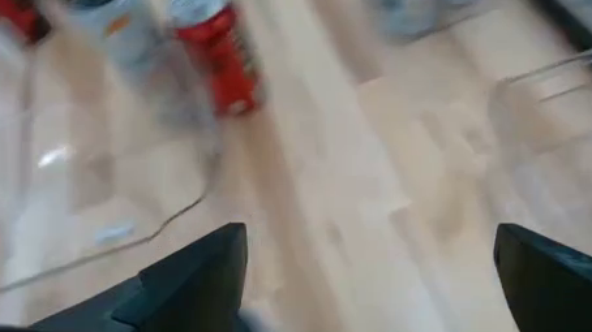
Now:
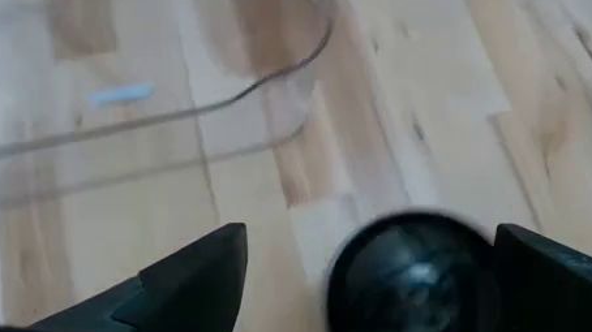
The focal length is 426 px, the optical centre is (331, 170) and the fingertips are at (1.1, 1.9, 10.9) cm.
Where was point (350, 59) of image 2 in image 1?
[279, 182]
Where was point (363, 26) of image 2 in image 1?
[289, 155]
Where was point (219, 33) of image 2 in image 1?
[184, 178]
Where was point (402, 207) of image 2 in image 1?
[324, 299]
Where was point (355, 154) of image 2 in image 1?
[285, 258]
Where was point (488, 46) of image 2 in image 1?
[391, 155]
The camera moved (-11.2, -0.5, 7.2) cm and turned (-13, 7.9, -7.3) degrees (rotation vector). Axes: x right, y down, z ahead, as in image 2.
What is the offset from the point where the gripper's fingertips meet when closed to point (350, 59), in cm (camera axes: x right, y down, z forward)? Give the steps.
Match in image 1: (279, 182)
Lens distortion: small
Without the rotation = (279, 182) rotated by (13, -7.9, 7.3) degrees = (221, 72)
Shift in x = 221 − 350 = -129 px
Pixels from centre = 221 − 331 = -110 px
Depth = (focal length × move right − pixels from centre × move ahead) ÷ shift = (426 × (-11.2) − (-110) × 7.2) ÷ (-129) = (-4771.2 − (-792)) ÷ (-129) = -3979.2 ÷ (-129) = 30.8 cm
Right of the camera = (x − centre x) × depth ÷ focal length = (350 − 331) × 30.8 ÷ 426 = 1.4 cm
Down from the camera = (y − centre y) × depth ÷ focal length = (59 − 170) × 30.8 ÷ 426 = -8.0 cm
Offset = (right, down, depth) − fingertips = (1.4, -8.0, 30.8) − (1.1, 1.9, 10.9) = (0.3, -9.9, 19.9) cm
Between the fingers? no
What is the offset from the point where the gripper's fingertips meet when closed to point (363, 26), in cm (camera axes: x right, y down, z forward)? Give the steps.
Match in image 1: (289, 155)
Lens distortion: small
Without the rotation = (289, 155) rotated by (13, -7.9, 7.3) degrees = (235, 45)
Shift in x = 235 − 363 = -128 px
Pixels from centre = 235 − 331 = -96 px
Depth = (focal length × move right − pixels from centre × move ahead) ÷ shift = (426 × (-11.2) − (-96) × 7.2) ÷ (-128) = (-4771.2 − (-691.2)) ÷ (-128) = -4080 ÷ (-128) = 31.9 cm
Right of the camera = (x − centre x) × depth ÷ focal length = (363 − 331) × 31.9 ÷ 426 = 2.4 cm
Down from the camera = (y − centre y) × depth ÷ focal length = (26 − 170) × 31.9 ÷ 426 = -10.8 cm
Offset = (right, down, depth) − fingertips = (2.4, -10.8, 31.9) − (1.1, 1.9, 10.9) = (1.3, -12.7, 21.0) cm
Between the fingers? no
